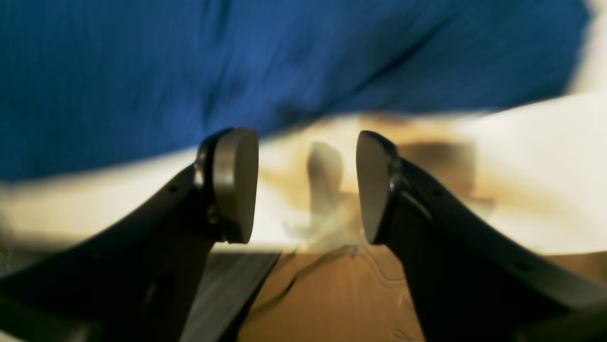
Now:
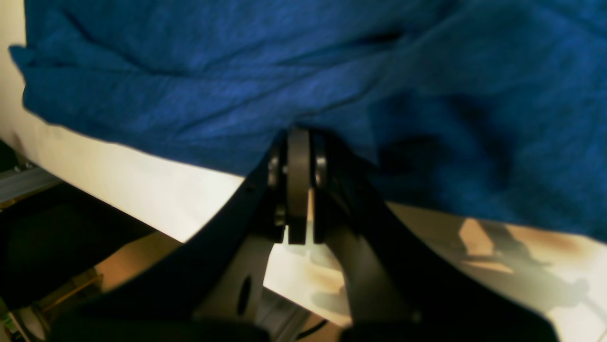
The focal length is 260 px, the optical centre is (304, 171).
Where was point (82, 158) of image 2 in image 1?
[43, 226]
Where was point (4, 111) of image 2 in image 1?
out of view
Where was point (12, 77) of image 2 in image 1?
out of view
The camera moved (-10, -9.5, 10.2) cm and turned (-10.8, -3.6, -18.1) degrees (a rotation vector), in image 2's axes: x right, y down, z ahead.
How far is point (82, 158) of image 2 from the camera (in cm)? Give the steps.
Match in image 1: (43, 226)
Lens distortion: small
Without the rotation = (43, 226) rotated by (10.8, 3.6, 18.1) degrees = (76, 99)
Disparity in y = 99 - 158 = -59 px
Pixels from centre = 99 - 171 = -72 px
Depth = (focal length * move down - pixels from centre * move ahead) / disparity = (260 * (-9.5) - (-72) * 10.2) / (-59) = (-2470 - (-734.4)) / (-59) = -1735.6 / (-59) = 29.4 cm
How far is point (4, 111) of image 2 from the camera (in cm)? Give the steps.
Match in image 1: out of view, so can't triangulate
Estimated depth: about 37.2 cm
